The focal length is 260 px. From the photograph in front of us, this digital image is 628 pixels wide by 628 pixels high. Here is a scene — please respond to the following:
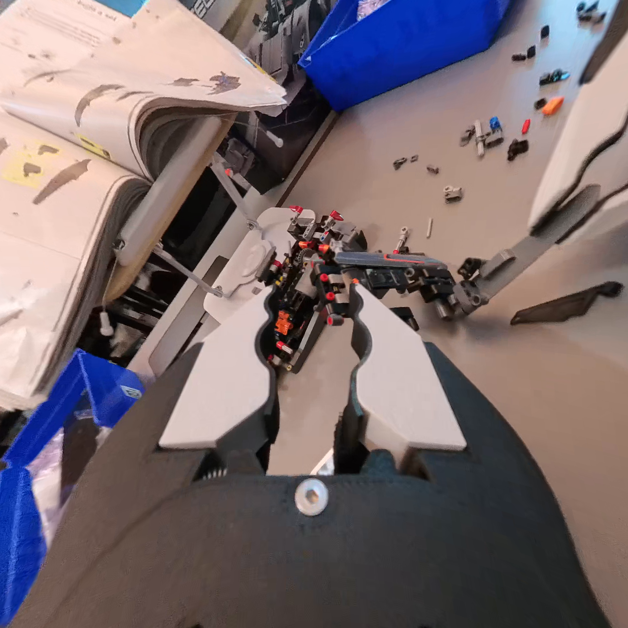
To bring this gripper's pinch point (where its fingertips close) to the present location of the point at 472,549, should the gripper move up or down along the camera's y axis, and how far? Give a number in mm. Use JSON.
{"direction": "down", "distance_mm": 54}

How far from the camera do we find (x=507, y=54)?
0.315 m

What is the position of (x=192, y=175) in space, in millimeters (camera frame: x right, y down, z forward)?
(-145, -165, 313)

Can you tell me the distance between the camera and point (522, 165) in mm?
243

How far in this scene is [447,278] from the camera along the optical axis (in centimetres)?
21.1

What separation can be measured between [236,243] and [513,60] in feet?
1.538

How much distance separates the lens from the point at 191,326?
48.2 centimetres

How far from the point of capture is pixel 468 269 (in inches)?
7.17

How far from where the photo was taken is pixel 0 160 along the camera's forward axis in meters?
0.254

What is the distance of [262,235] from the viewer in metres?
0.469

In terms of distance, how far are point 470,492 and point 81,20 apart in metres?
0.601

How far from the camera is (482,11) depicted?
30.7cm

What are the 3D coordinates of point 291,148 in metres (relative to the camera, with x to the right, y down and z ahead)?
(-0.043, -0.322, 0.511)

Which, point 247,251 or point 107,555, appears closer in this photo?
point 107,555

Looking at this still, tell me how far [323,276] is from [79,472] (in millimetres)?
413

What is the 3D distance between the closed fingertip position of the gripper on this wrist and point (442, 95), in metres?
0.383

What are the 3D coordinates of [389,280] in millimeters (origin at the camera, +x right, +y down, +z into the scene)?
(54, -24, 189)

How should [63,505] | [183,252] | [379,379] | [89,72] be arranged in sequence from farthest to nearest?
[183,252], [63,505], [89,72], [379,379]

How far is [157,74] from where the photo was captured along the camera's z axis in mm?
320

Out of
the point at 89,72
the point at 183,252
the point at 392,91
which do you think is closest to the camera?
the point at 89,72

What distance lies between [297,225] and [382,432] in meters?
0.315

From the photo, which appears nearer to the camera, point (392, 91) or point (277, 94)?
point (277, 94)

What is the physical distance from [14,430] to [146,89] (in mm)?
2302

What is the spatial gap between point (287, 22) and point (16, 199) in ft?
1.616

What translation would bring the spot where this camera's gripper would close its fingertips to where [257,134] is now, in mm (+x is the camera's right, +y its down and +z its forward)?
(-100, -303, 315)

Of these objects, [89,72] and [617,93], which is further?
[89,72]

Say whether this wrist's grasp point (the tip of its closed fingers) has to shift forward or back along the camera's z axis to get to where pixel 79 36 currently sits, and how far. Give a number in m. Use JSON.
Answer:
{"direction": "forward", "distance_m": 0.181}
